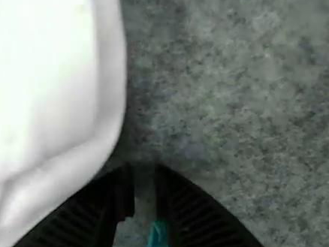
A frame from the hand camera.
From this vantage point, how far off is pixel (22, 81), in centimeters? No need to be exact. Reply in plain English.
It's roughly 7 cm from the lens.
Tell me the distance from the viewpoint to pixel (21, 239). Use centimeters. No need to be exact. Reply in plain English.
It's roughly 9 cm from the lens.
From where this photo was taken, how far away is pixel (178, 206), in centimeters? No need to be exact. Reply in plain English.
Somewhere near 10 cm.
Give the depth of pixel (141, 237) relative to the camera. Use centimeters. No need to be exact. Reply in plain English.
It's about 14 cm away.
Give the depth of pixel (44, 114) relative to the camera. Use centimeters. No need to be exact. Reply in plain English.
The depth is 7 cm.
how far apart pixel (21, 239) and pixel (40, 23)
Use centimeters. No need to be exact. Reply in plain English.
It's about 6 cm.
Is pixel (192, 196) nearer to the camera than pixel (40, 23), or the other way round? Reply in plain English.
Pixel (40, 23) is closer to the camera.
